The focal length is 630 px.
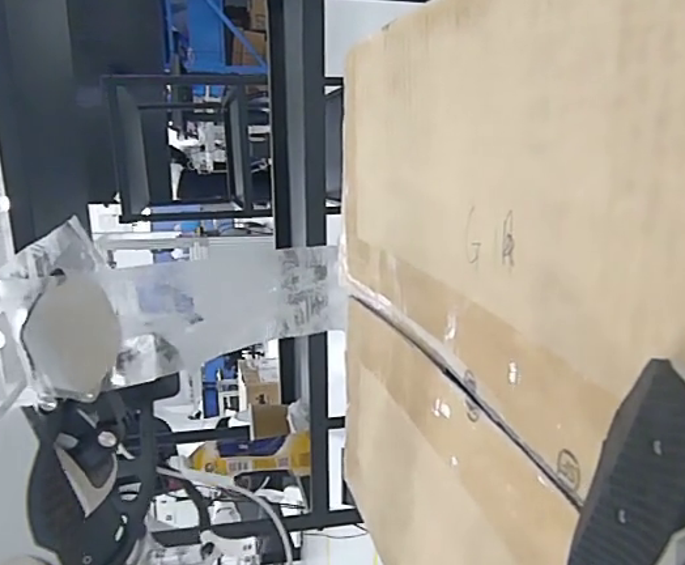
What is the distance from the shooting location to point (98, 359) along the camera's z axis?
0.280 meters

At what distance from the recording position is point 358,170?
317 millimetres

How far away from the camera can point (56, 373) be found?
26.5 centimetres

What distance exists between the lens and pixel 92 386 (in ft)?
0.908

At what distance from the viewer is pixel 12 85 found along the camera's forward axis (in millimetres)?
697

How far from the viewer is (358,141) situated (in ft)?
1.031
